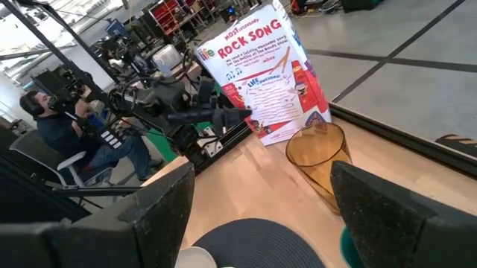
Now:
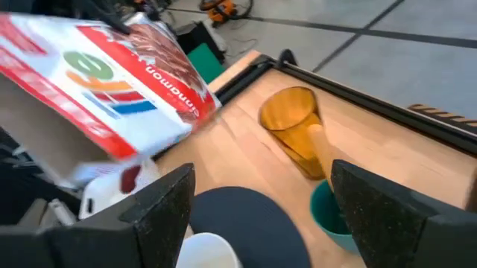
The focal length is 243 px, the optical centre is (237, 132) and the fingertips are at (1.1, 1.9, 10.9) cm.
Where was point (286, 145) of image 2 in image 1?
[313, 180]
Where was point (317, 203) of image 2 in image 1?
[346, 242]
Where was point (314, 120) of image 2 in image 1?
[342, 156]
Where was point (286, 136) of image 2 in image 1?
[313, 171]
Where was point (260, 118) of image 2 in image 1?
[288, 154]
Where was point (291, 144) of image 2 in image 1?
[318, 179]
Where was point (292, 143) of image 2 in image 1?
[319, 178]
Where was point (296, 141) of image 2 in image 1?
[322, 176]
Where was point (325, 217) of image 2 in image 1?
[354, 257]
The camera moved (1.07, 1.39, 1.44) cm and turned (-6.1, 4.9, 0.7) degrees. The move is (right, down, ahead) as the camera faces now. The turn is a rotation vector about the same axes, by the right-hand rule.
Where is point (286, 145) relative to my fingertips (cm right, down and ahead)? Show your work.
Match in image 1: (313, 180)
Lens distortion: small
Without the rotation = (313, 180) rotated by (6.1, -4.9, -0.7) degrees = (290, 152)
Disparity in y = 152 - 145 = 7 px, too small to triangulate
Depth ≈ 36.6 cm
Right of the camera = (x - centre x) × depth / focal length = (286 - 237) × 36.6 / 243 = 7.4 cm
Down from the camera = (y - centre y) × depth / focal length = (145 - 132) × 36.6 / 243 = 2.0 cm
Offset = (right, down, depth) - fingertips = (7.4, 2.0, 36.6) - (1.1, 1.9, 10.9) = (6.3, 0.1, 25.7) cm
Would closing now pinch that exact spot? no
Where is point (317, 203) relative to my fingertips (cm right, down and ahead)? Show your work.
Match in image 1: (346, 242)
Lens distortion: small
Without the rotation = (346, 242) rotated by (6.1, -4.9, -0.7) degrees = (319, 208)
Disparity in y = 208 - 203 = 5 px, too small to triangulate
Depth ≈ 30.8 cm
Right of the camera = (x - centre x) × depth / focal length = (317 - 237) × 30.8 / 243 = 10.1 cm
Down from the camera = (y - centre y) × depth / focal length = (203 - 132) × 30.8 / 243 = 9.0 cm
Offset = (right, down, depth) - fingertips = (10.1, 9.0, 30.8) - (1.1, 1.9, 10.9) = (9.0, 7.1, 19.9) cm
Would closing now pinch that exact spot? no
